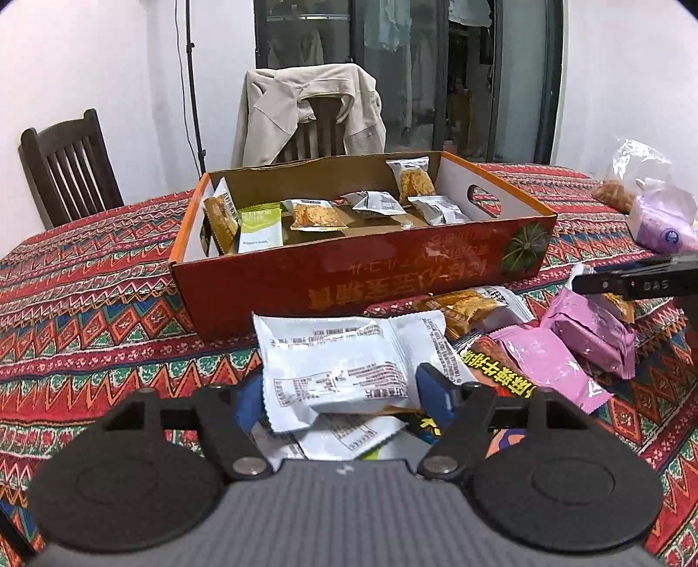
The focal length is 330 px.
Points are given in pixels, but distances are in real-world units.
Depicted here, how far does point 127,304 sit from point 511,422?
0.316 m

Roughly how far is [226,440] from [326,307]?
0.173m

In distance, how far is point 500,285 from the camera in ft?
0.844

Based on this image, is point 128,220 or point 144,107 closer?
point 128,220

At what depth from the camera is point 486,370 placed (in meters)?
0.167

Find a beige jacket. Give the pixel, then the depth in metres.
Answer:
(306, 109), 1.033 metres

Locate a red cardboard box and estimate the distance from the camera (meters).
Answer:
(349,271), 0.222 meters

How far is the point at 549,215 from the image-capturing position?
0.258 metres

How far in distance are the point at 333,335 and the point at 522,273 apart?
0.214m

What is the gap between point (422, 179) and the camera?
0.398 meters

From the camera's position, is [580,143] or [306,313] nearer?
[306,313]

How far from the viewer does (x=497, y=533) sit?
0.124ft

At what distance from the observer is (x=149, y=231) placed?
15.19 inches

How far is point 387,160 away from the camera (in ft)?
1.323

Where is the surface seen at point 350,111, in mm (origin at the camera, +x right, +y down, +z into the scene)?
(18, -651, 1055)

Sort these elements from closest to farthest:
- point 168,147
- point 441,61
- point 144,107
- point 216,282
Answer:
1. point 216,282
2. point 144,107
3. point 168,147
4. point 441,61

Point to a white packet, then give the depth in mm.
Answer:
[336, 362], 148 mm

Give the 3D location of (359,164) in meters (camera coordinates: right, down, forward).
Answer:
(0.017, -0.162, 0.398)

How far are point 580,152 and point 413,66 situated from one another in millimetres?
1542

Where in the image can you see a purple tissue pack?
(663, 223)

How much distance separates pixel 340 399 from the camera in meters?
0.132
